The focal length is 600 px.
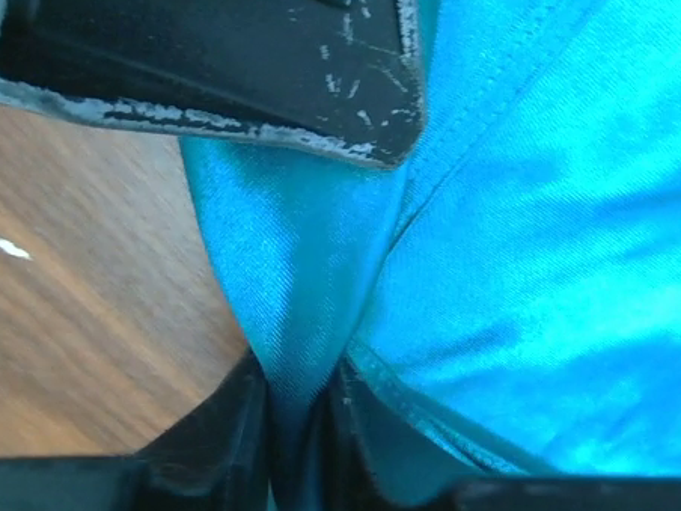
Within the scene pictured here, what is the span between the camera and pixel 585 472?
16.6 centimetres

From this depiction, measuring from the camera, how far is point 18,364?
6.04 inches

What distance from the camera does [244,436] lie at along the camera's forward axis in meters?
0.088

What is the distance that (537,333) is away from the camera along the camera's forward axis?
5.80 inches

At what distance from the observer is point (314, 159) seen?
121mm

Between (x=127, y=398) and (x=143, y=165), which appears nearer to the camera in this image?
(x=143, y=165)

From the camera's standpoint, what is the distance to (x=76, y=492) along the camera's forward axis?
3.2 centimetres

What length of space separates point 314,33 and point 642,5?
74 millimetres

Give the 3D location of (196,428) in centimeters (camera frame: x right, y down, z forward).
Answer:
(-2.3, 2.7, 9.1)

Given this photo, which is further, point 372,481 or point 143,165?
point 143,165

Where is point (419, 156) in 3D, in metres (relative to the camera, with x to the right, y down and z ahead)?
(0.017, -0.021, 0.132)

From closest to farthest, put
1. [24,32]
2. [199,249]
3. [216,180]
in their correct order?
[24,32]
[216,180]
[199,249]

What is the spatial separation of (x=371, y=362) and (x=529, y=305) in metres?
0.040

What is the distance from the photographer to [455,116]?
0.422ft

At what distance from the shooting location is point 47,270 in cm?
14.3

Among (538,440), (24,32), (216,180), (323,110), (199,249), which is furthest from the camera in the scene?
(538,440)

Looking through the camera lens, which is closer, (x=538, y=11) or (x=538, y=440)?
(x=538, y=11)

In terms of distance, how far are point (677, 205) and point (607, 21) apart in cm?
4.4

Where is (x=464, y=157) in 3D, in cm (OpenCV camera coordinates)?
(2.7, -2.1, 13.3)

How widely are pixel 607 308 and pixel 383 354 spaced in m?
0.055

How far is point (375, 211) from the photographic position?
0.422 feet

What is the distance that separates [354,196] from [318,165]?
10 millimetres
